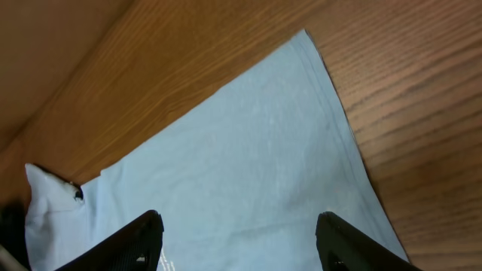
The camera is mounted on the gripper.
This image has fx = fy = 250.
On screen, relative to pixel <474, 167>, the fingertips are lower.
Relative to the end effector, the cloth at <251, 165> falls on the right.
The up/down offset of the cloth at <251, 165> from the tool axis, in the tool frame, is 60 mm down.
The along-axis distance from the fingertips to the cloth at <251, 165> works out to 139 mm.
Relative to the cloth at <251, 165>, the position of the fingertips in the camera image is lower.
